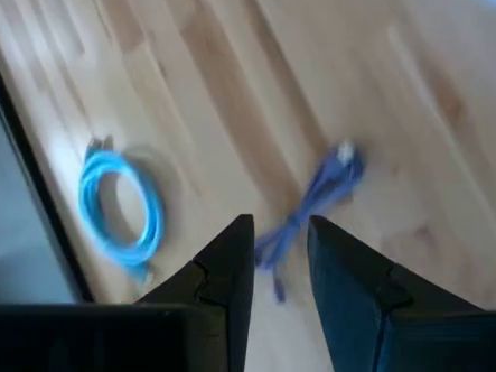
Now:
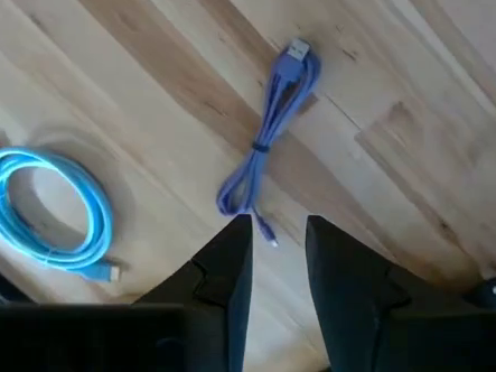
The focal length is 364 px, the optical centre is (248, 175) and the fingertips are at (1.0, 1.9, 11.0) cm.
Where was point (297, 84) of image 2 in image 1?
[336, 181]
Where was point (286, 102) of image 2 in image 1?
[324, 192]
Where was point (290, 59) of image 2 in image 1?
[337, 158]
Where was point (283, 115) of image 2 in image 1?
[321, 202]
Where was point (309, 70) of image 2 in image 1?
[351, 173]
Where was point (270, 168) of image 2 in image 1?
[298, 240]
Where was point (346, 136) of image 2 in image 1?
[373, 236]
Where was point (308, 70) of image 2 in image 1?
[350, 173]
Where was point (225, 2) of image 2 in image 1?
[299, 94]
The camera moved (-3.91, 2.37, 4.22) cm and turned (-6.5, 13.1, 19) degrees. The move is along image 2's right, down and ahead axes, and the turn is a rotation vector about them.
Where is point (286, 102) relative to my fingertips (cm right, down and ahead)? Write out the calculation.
Same point in image 1: (324, 192)
Lens distortion: small
Without the rotation = (324, 192) rotated by (6.5, -13.1, -19) degrees = (236, 140)
Disparity in x = 236 - 286 = -50 px
Pixels from centre = 236 - 248 = -12 px
Depth = (focal length × move right - pixels from centre × move ahead) / disparity = (364 × (-3.91) - (-12) × 4.22) / (-50) = (-1423.24 - (-50.64)) / (-50) = -1372.6 / (-50) = 27.5 cm
Right of the camera = (x - centre x) × depth / focal length = (286 - 248) × 27.5 / 364 = 2.9 cm
Down from the camera = (y - centre y) × depth / focal length = (102 - 175) × 27.5 / 364 = -5.5 cm
Offset = (right, down, depth) - fingertips = (2.9, -5.5, 27.5) - (1.0, 1.9, 11.0) = (1.9, -7.4, 16.5) cm
Between the fingers? no
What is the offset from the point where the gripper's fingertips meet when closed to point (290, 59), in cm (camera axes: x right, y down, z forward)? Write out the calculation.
Same point in image 1: (337, 158)
Lens distortion: small
Without the rotation = (337, 158) rotated by (6.5, -13.1, -19) degrees = (237, 104)
Disparity in x = 237 - 290 = -53 px
Pixels from centre = 237 - 248 = -11 px
Depth = (focal length × move right - pixels from centre × move ahead) / disparity = (364 × (-3.91) - (-11) × 4.22) / (-53) = (-1423.24 - (-46.42)) / (-53) = -1376.82 / (-53) = 26.0 cm
Right of the camera = (x - centre x) × depth / focal length = (290 - 248) × 26.0 / 364 = 3.0 cm
Down from the camera = (y - centre y) × depth / focal length = (59 - 175) × 26.0 / 364 = -8.3 cm
Offset = (right, down, depth) - fingertips = (3.0, -8.3, 26.0) - (1.0, 1.9, 11.0) = (2.0, -10.2, 15.0) cm
Between the fingers? no
